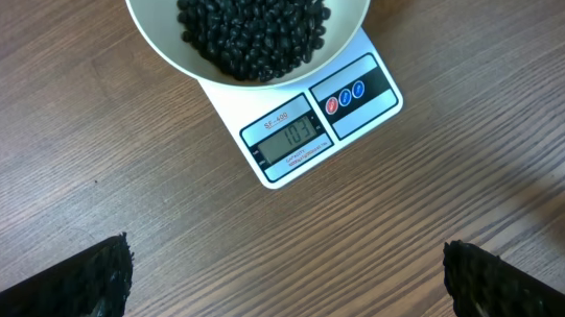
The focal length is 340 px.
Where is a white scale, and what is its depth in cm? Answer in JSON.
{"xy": [293, 122], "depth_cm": 30.4}
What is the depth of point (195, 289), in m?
0.307
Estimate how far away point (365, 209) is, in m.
0.324
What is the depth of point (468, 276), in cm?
8.8
